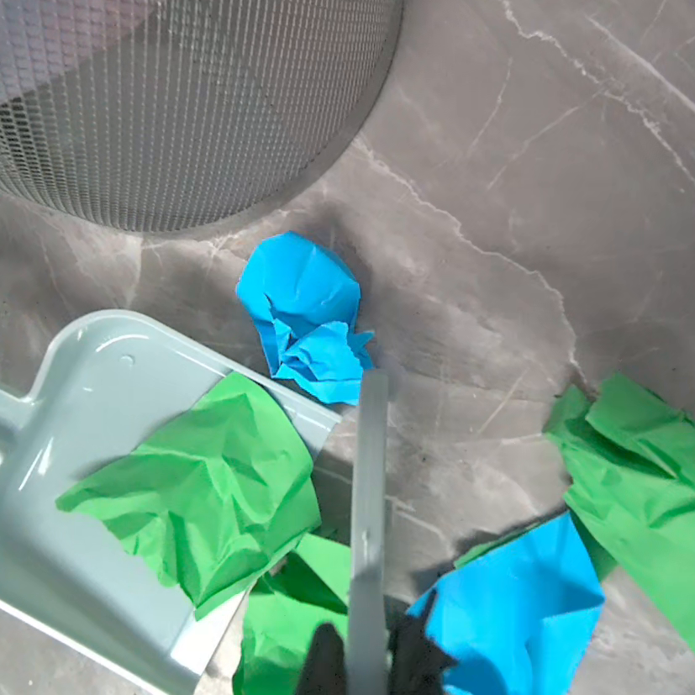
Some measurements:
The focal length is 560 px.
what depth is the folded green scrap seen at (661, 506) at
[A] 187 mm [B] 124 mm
[A] 187 mm

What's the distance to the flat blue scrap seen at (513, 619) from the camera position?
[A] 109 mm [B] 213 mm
[B] 213 mm

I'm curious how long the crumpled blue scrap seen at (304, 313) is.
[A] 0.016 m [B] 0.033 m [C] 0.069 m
[C] 0.069 m

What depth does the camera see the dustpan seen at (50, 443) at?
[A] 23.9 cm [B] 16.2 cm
[A] 23.9 cm

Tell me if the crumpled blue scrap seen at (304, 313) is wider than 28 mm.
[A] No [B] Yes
[B] Yes

